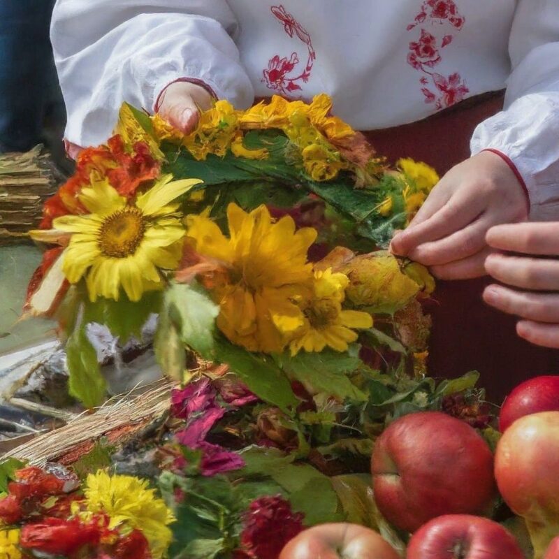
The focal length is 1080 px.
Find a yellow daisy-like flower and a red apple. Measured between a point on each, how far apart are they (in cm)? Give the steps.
Yellow daisy-like flower: pixel (122, 239), depth: about 64.0 cm
Red apple: pixel (431, 470), depth: about 66.7 cm
Offset in the image plane: about 23.4 cm
Depth offset = 66.7 - 64.0 = 2.7 cm
Total distance = sqrt(offset in the image plane^2 + depth offset^2) = sqrt(23.4^2 + 2.7^2) = 23.6 cm
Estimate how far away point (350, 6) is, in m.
0.961
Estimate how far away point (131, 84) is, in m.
0.976
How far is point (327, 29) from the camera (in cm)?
96.4
